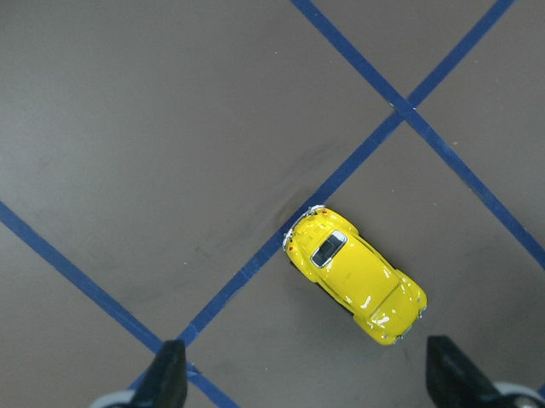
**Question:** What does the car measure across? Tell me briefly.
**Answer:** Something like 0.041 meters.

